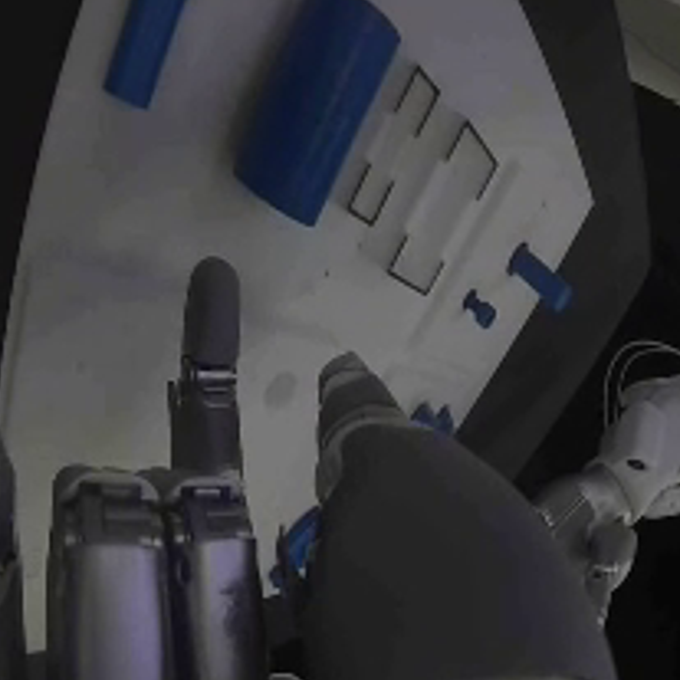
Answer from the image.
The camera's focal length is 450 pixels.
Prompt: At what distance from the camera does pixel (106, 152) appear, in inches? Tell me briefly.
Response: Around 4.8 inches.

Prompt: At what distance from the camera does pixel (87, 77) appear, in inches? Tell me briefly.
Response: Around 4.3 inches.

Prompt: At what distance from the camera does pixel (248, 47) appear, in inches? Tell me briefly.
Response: Around 5.4 inches.

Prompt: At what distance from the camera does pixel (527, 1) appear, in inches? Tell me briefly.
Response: Around 8.2 inches.

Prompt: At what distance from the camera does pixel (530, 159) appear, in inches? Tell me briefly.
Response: Around 10.7 inches.

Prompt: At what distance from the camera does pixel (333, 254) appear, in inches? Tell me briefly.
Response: Around 8.2 inches.

